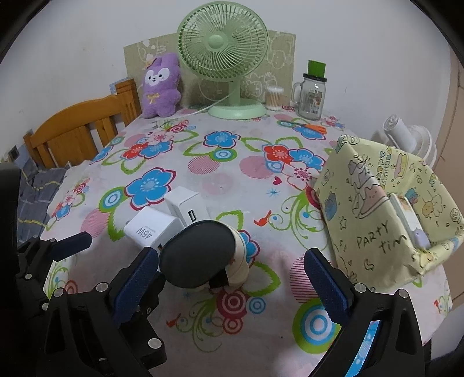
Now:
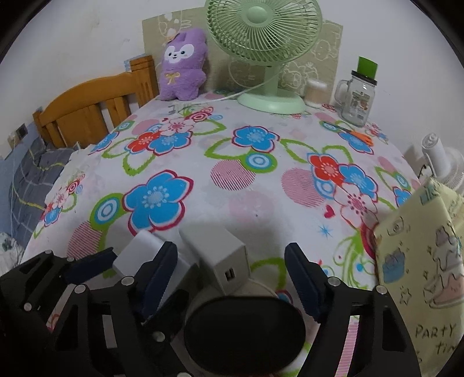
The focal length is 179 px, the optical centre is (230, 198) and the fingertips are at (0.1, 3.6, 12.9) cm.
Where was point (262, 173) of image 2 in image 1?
[225, 162]
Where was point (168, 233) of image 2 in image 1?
[160, 204]
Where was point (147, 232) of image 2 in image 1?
[147, 206]
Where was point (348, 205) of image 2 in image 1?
[294, 175]
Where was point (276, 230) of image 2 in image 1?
[236, 194]
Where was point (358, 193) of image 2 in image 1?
[304, 167]
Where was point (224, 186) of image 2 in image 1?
[197, 172]
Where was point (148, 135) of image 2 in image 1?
[138, 146]
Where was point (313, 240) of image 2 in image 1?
[263, 198]
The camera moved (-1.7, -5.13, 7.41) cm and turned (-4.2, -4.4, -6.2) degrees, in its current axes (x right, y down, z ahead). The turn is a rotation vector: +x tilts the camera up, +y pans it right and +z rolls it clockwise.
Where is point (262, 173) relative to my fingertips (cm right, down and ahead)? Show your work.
Same point in image 1: (225, 162)
Lens distortion: small
With the camera's turn undone = (225, 162) rotated by (4.2, 4.4, 6.2) degrees = (243, 148)
Disparity in y = 148 - 173 = -25 px
Pixels from centre = 148 - 198 = -50 px
Depth = (focal length * move down - pixels from centre * move ahead) / disparity = (179 * (-5.13) - (-50) * 7.41) / (-25) = (-918.27 - (-370.5)) / (-25) = -547.77 / (-25) = 21.9 cm
Right of the camera = (x - centre x) * depth / focal length = (262 - 230) * 21.9 / 179 = 3.9 cm
Down from the camera = (y - centre y) * depth / focal length = (173 - 198) * 21.9 / 179 = -3.1 cm
From the fingertips = (right, down, depth) - fingertips = (3.9, -3.1, 21.9) - (0.1, 3.6, 12.9) = (3.8, -6.7, 9.0) cm
Would closing now pinch that exact spot? no
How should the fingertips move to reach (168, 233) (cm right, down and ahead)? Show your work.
Same point in image 1: (160, 204)
Lens distortion: small
With the camera's turn undone = (160, 204) rotated by (4.2, 4.4, 6.2) degrees = (176, 184)
Disparity in y = 184 - 233 = -49 px
Pixels from centre = 184 - 198 = -14 px
Depth = (focal length * move down - pixels from centre * move ahead) / disparity = (179 * (-5.13) - (-14) * 7.41) / (-49) = (-918.27 - (-103.74)) / (-49) = -814.53 / (-49) = 16.6 cm
Right of the camera: about -6.1 cm
Down from the camera: about 3.4 cm
From the fingertips = (right, down, depth) - fingertips = (-6.1, 3.4, 16.6) - (0.1, 3.6, 12.9) = (-6.2, -0.2, 3.7) cm
Would closing now pinch that exact spot? no
